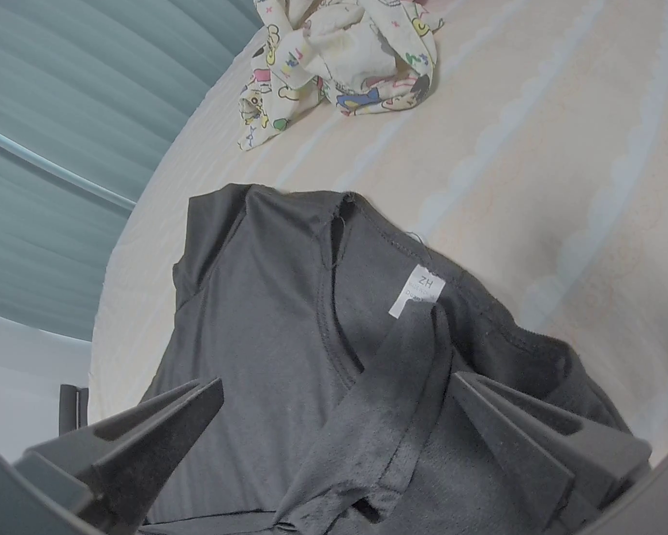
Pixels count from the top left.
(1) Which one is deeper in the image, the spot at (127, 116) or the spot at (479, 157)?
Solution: the spot at (127, 116)
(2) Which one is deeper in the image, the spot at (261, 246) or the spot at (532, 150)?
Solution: the spot at (261, 246)
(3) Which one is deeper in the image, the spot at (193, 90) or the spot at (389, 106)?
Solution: the spot at (193, 90)
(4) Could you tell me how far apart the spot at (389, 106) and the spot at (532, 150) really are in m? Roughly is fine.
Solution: 0.11 metres
